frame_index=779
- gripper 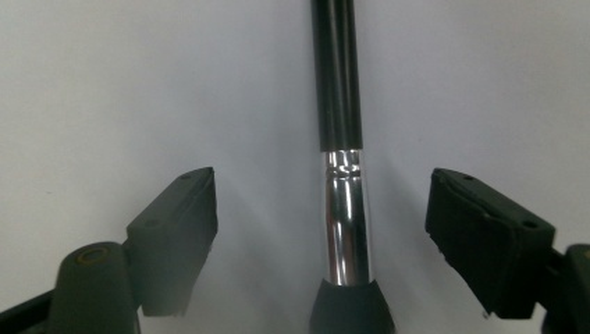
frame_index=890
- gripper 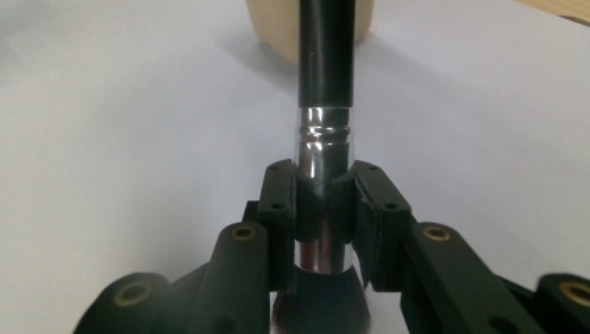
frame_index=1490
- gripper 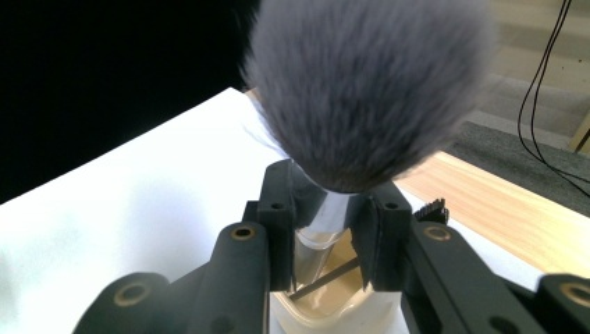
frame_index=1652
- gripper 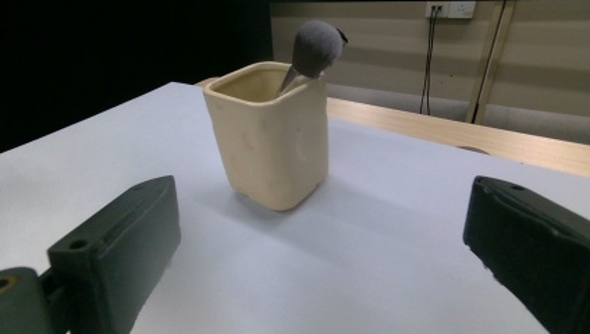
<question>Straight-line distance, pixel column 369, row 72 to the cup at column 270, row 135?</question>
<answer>about 139.3cm</answer>
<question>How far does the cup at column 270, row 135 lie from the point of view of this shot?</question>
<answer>about 22.2cm</answer>
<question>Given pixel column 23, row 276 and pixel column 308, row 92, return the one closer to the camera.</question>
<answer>pixel column 23, row 276</answer>
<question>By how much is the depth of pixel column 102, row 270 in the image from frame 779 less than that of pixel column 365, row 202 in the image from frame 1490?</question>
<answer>2.8cm</answer>
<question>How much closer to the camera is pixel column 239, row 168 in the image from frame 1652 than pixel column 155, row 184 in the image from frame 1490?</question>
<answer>12.8cm</answer>
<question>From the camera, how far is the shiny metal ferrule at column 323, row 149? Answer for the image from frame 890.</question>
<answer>about 7.3cm</answer>
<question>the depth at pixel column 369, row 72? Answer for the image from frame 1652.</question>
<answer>about 148.7cm</answer>
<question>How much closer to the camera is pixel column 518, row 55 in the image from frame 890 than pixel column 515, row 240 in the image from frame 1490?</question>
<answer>6.2cm</answer>
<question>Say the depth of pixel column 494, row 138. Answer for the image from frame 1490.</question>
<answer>about 130.1cm</answer>
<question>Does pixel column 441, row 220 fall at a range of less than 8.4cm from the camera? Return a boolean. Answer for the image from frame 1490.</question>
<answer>false</answer>
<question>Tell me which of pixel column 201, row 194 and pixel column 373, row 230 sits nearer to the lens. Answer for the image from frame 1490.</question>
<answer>pixel column 373, row 230</answer>
